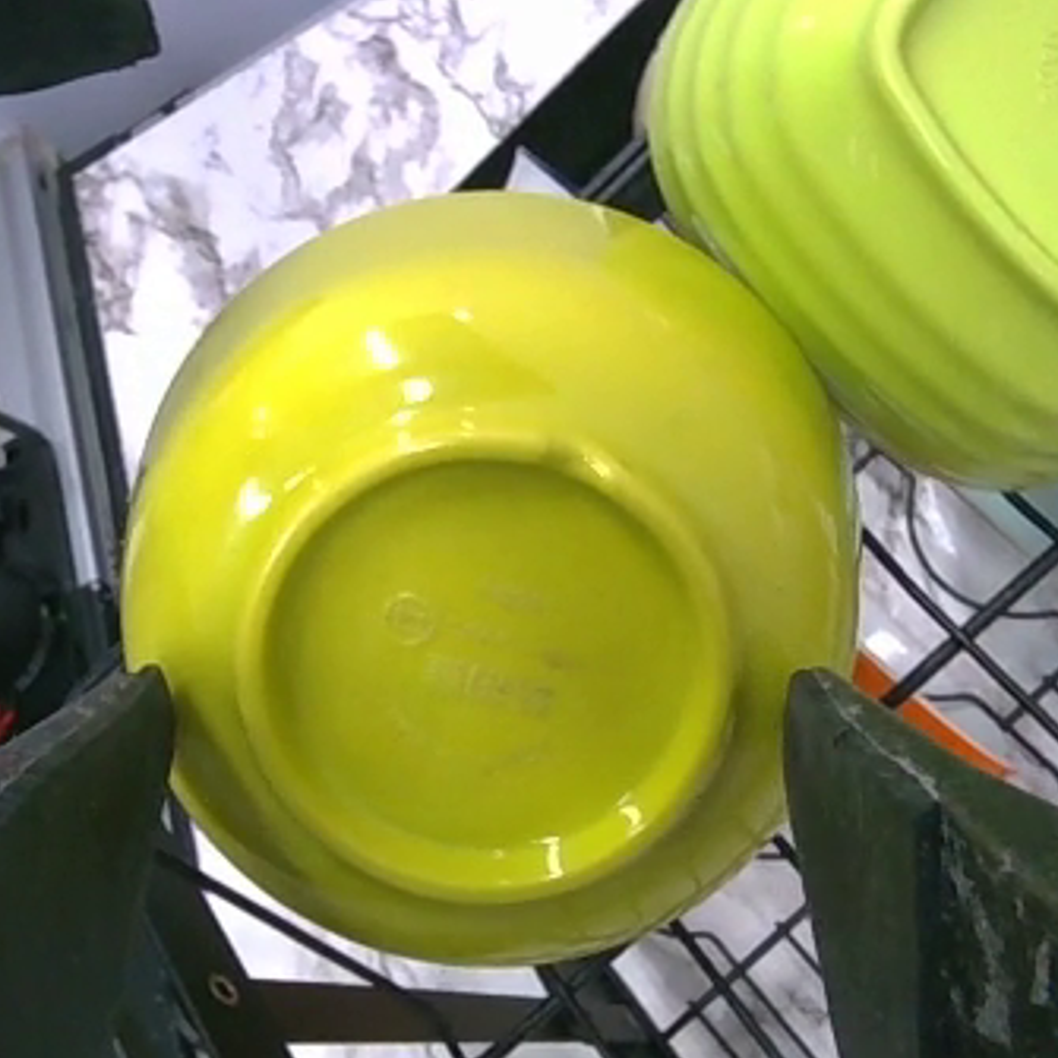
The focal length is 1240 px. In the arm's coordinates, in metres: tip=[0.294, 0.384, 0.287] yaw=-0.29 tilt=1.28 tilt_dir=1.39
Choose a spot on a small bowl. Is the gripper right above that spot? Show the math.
Small bowl: at (494, 551)
Going straight down, the gripper lands at: (485, 698)
Error right in the image ≈ 0.009 m
Error up in the image ≈ 0.012 m
Image right, in the arm's axes = (cos(yaw), sin(yaw)) = (cos(-0.29), sin(-0.29)) = (0.958, -0.286)
Image up, in the arm's axes = (-sin(yaw), cos(yaw)) = (0.286, 0.958)
Move = error right × image right + error up × image up = 0.009 × (0.958, -0.286) + 0.012 × (0.286, 0.958) = (0.012, 0.009) m
Target = tip + move = (0.294, 0.384) + (0.012, 0.009) = (0.306, 0.393) m
Length of the move = √(0.012² + 0.009²) = 0.015 m
Lined up (within 0.02 m)? 0.015 < 0.02, so yes
